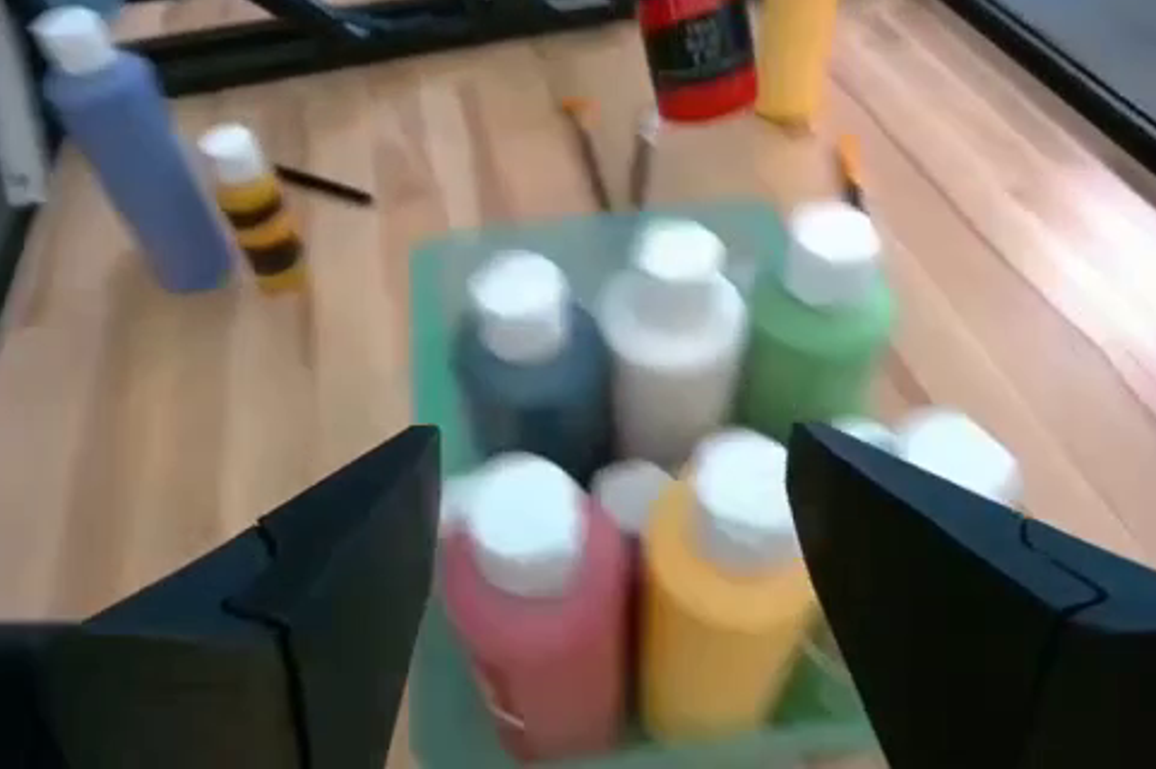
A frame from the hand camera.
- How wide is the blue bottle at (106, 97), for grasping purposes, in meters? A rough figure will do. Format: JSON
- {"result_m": 0.04}
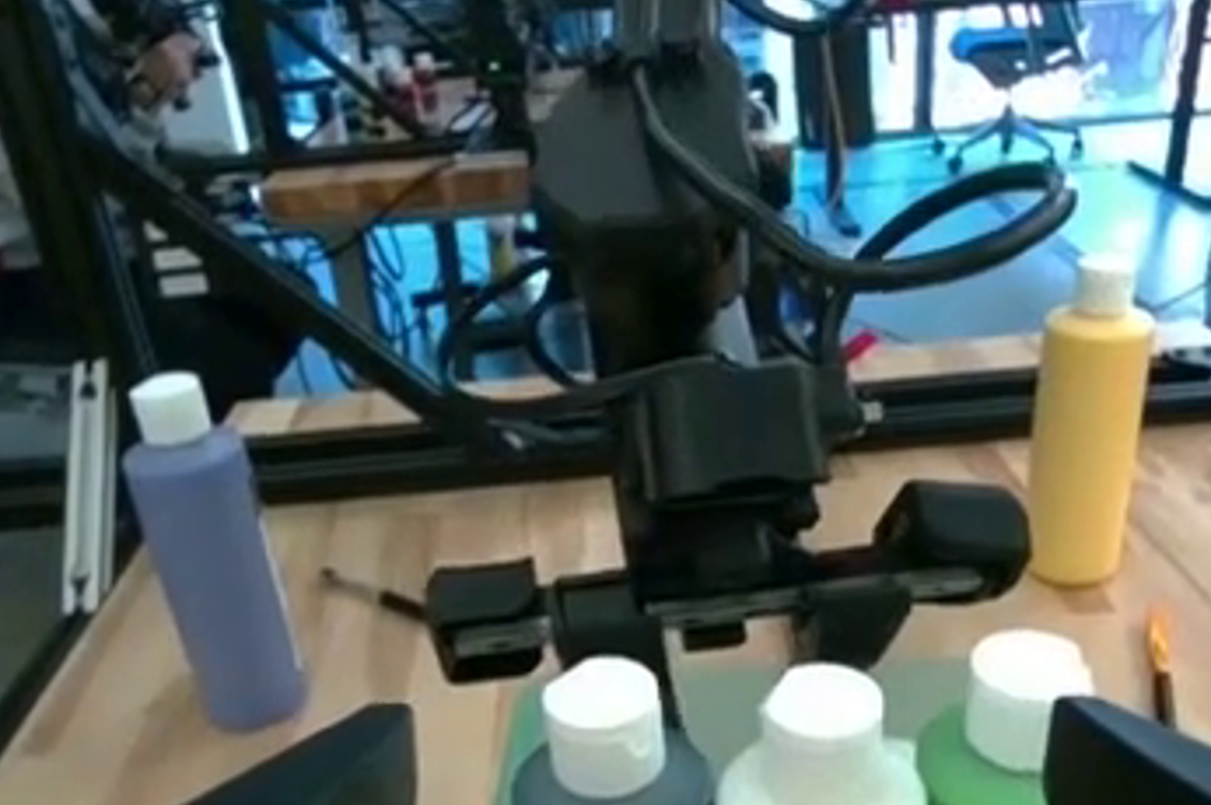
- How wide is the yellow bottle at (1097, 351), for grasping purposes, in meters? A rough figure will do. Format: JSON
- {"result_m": 0.05}
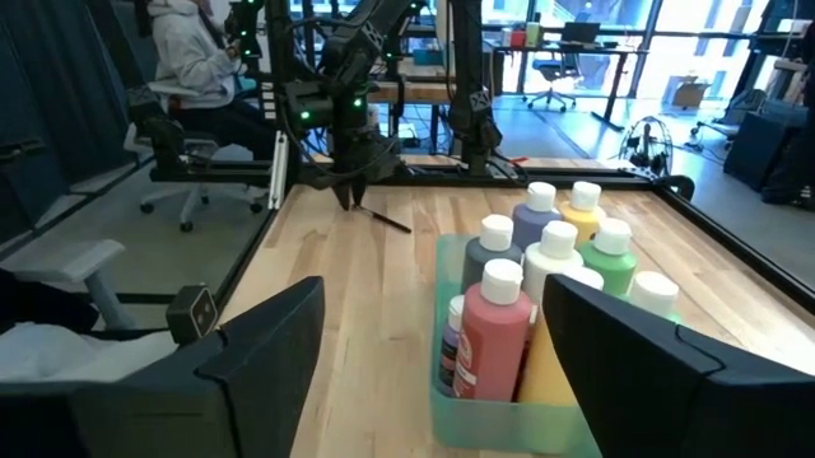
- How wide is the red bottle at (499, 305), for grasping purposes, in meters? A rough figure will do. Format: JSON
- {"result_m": 0.05}
